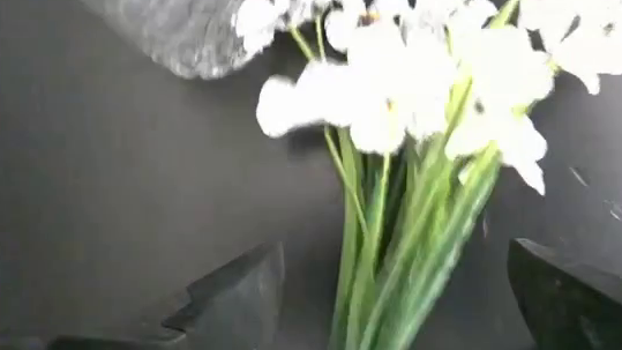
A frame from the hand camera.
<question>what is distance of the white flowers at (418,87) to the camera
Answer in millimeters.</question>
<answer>about 128 millimeters</answer>
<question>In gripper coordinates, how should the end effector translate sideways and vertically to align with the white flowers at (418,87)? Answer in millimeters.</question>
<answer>right 6 millimeters, then up 44 millimeters</answer>
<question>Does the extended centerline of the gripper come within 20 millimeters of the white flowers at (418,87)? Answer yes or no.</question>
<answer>no</answer>
